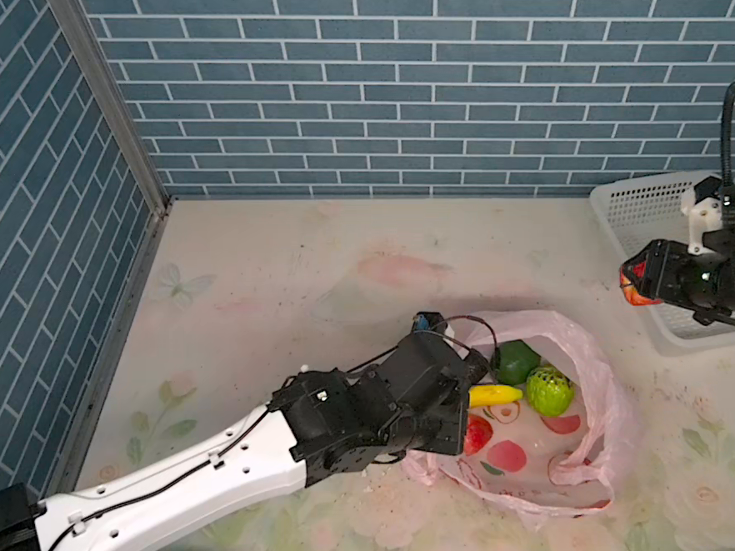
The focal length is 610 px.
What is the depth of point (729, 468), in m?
0.899
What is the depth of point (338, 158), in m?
1.208
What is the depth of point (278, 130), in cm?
114.6
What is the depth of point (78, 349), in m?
1.002
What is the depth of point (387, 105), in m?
1.108
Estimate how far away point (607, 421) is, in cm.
74.2
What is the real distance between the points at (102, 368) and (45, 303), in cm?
18.9
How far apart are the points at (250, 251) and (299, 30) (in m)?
0.414
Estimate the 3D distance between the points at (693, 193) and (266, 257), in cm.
76.3
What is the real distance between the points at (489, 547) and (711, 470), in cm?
34.6
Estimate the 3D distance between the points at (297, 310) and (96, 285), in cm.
34.5
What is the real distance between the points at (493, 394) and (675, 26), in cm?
66.0
